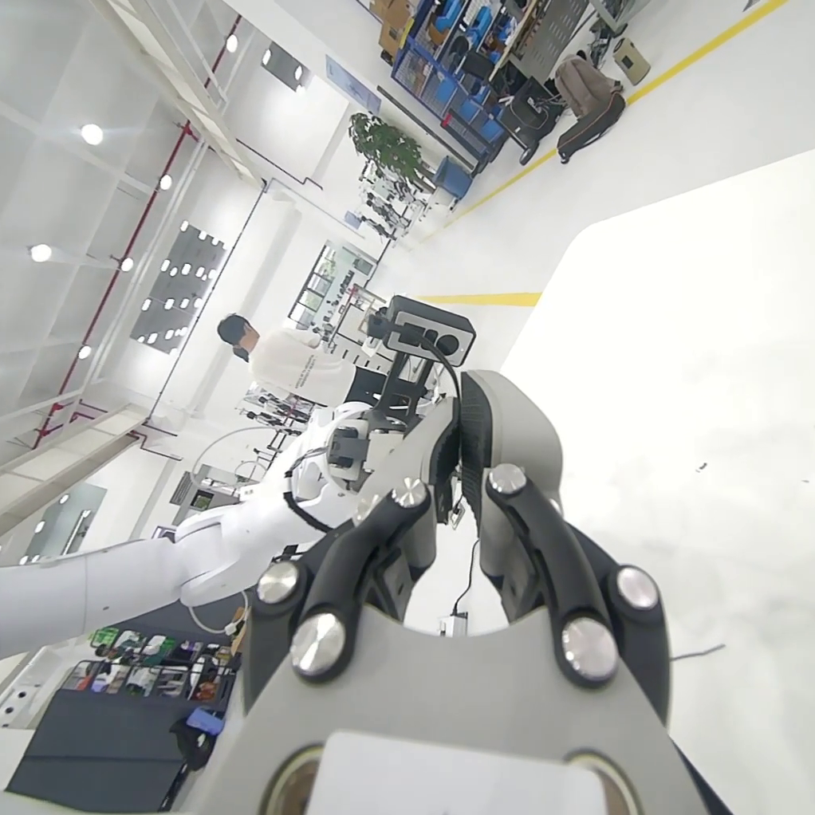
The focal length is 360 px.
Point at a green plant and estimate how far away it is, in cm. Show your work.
Location: (379, 141)
Opposite edges: (349, 126), (428, 170)
Span in the image = sqrt((428 - 349)^2 + (170 - 126)^2) = 90 px
Physical span ≈ 120.3 cm
Depth = focal length * physical span / span in the image = 360 * 120.3 / 90 = 481.2 cm
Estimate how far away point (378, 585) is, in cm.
7.3
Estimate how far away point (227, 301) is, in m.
6.264
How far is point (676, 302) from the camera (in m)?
0.465
